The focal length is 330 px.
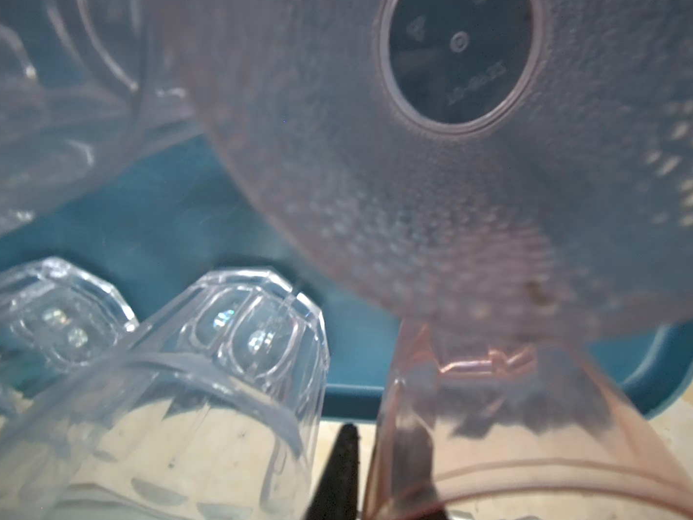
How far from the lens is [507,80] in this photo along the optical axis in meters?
0.10

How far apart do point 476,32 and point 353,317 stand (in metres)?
0.10

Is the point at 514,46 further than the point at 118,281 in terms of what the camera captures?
No

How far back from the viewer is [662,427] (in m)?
0.14

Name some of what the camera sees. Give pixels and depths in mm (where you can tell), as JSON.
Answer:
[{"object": "teal tray", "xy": [354, 371], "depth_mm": 155}, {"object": "pink tumbler", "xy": [558, 432]}]

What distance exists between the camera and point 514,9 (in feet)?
0.30

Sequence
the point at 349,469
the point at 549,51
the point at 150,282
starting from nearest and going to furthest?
1. the point at 349,469
2. the point at 549,51
3. the point at 150,282

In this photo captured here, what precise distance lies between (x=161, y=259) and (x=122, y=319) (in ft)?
0.12

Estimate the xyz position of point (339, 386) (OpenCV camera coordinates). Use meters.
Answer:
(-0.003, 0.058, 0.160)

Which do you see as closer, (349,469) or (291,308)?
(349,469)

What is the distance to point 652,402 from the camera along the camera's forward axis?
12.7 cm

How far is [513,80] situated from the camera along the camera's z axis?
3.92 inches

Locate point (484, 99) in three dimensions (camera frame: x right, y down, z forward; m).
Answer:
(0.045, -0.048, 0.103)

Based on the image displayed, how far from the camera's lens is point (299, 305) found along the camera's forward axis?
0.465 ft

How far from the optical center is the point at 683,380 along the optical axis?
0.12 metres

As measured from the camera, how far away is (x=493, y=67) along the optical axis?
0.325ft

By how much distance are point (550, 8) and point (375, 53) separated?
0.168 feet

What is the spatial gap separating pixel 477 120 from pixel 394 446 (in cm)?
9.5
